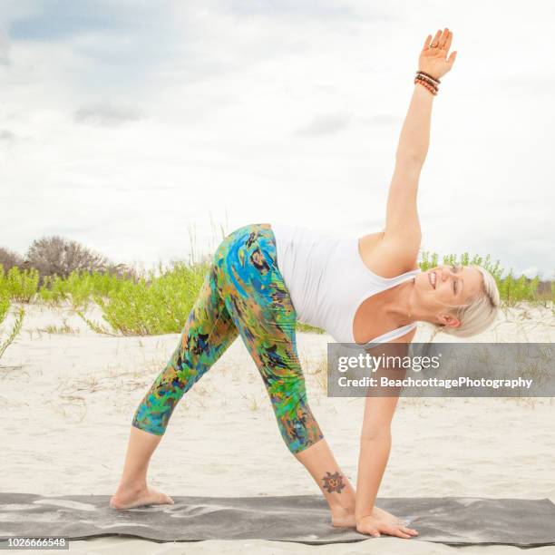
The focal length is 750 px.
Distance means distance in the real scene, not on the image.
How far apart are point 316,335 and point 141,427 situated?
5.61 meters

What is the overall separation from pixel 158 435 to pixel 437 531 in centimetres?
136

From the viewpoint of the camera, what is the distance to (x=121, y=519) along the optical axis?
3521mm

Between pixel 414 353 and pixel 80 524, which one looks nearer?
pixel 80 524

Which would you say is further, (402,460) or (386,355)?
(402,460)

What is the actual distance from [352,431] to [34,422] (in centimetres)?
257

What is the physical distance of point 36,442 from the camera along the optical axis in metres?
5.42

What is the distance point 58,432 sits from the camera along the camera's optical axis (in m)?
5.75

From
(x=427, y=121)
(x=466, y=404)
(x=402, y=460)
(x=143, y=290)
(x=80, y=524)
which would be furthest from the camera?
(x=143, y=290)

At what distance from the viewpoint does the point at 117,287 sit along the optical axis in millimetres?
12906

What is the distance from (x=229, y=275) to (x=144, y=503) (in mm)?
1358

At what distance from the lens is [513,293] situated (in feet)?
35.3

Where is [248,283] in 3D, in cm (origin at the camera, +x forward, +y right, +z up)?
(313, -12, -2)

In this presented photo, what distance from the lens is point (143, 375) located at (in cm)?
728

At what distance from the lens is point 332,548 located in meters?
3.10

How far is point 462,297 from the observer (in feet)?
9.90

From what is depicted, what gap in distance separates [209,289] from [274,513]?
3.79ft

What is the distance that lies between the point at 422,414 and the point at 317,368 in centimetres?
139

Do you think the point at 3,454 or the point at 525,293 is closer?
the point at 3,454

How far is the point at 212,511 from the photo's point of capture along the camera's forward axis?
368 cm

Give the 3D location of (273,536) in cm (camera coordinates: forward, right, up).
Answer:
(329, -2, -114)

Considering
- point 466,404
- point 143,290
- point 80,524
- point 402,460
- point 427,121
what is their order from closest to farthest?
1. point 427,121
2. point 80,524
3. point 402,460
4. point 466,404
5. point 143,290

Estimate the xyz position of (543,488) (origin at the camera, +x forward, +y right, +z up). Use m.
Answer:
(4.22, 1.50, -1.19)
